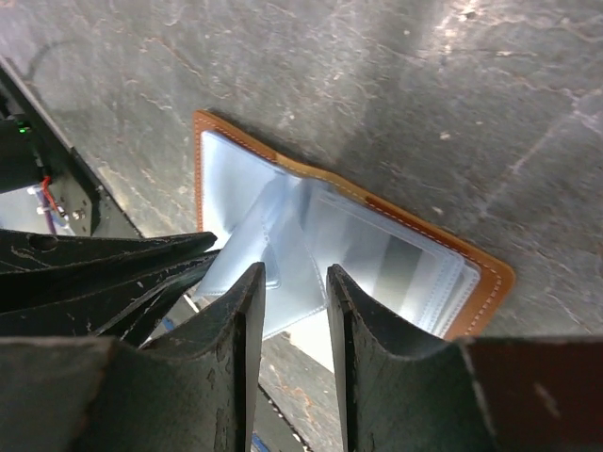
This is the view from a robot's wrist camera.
more remote of the spot at pixel 409,257 and the spot at pixel 597,292	The spot at pixel 409,257
more remote of the spot at pixel 185,177 and the spot at pixel 24,38	The spot at pixel 24,38
more remote of the spot at pixel 168,169 and the spot at pixel 485,273	The spot at pixel 168,169
the spot at pixel 367,77 camera range	127 mm
